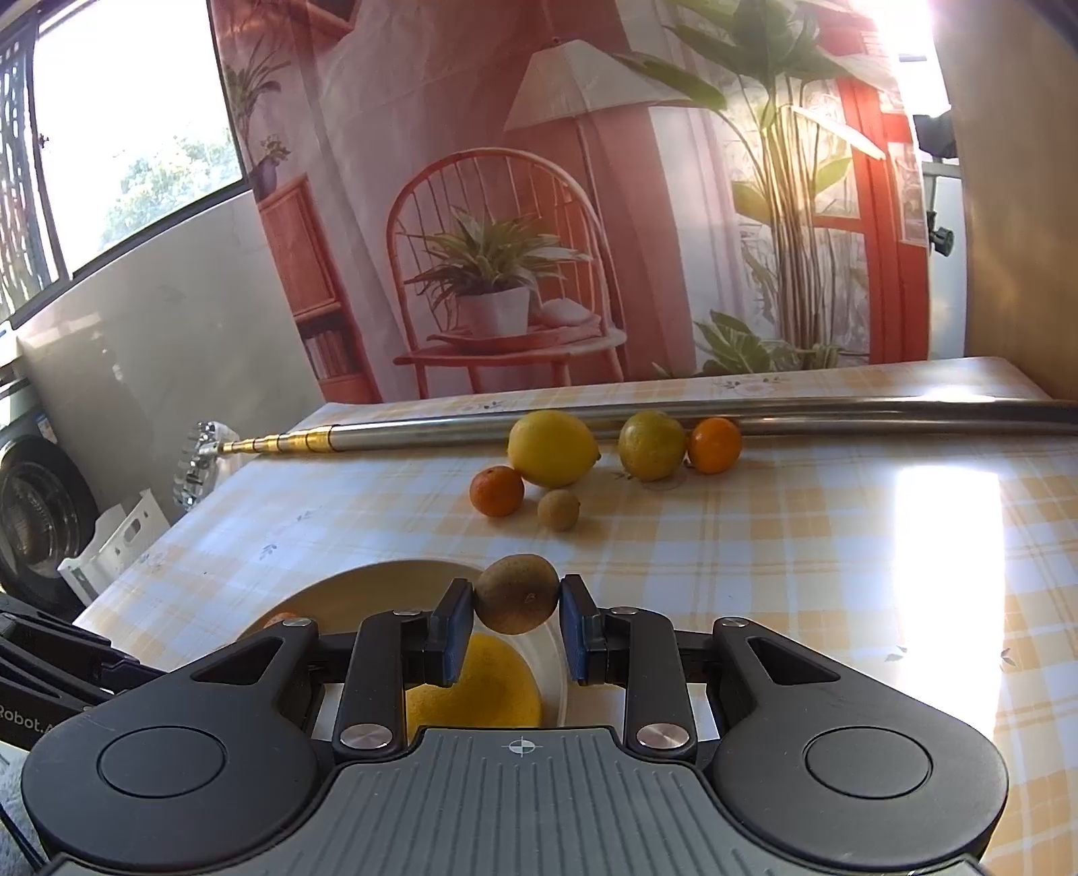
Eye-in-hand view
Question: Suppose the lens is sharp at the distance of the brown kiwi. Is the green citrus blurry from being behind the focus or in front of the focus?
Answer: behind the focus

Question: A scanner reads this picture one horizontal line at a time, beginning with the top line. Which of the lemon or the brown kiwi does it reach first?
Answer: the lemon

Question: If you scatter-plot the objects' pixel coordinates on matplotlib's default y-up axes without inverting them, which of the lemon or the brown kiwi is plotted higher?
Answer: the brown kiwi

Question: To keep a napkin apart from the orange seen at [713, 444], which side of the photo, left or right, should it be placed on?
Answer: left

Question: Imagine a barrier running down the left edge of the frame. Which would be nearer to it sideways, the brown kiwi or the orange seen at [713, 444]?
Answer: the brown kiwi

